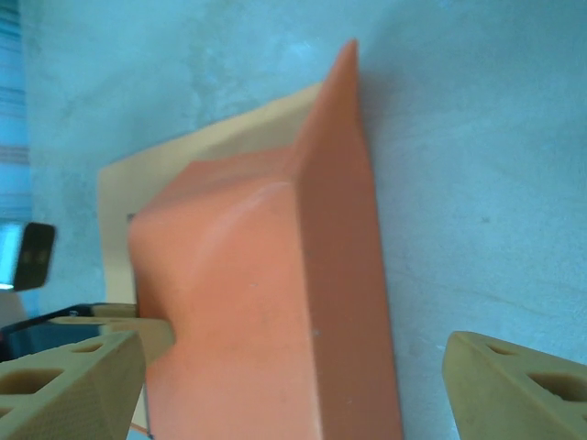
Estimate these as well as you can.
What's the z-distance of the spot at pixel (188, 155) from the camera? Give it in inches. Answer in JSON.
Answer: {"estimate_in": 12.3}
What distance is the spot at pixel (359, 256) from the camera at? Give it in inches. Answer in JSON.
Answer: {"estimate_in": 7.0}
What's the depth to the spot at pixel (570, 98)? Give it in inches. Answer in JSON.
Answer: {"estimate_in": 5.6}
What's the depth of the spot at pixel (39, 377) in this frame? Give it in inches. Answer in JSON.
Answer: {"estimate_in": 2.9}
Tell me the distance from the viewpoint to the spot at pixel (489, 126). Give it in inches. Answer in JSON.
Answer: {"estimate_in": 6.4}
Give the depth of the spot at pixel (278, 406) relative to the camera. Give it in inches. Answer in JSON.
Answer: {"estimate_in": 6.2}
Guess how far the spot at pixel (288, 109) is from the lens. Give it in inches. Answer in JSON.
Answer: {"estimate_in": 9.4}
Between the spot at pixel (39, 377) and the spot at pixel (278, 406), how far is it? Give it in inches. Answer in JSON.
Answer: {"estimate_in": 4.2}
